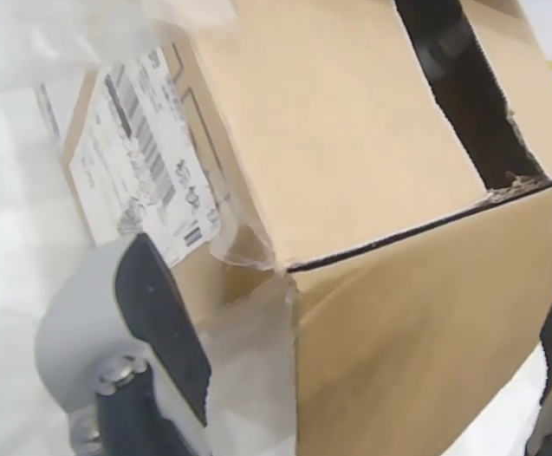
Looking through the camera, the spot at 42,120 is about 10.1 in away.
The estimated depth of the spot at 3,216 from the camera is 9.1 in.
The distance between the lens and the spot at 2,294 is 8.6 in.
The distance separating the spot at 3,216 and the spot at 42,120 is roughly 2.4 in.
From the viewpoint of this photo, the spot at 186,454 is 2.9 in away.
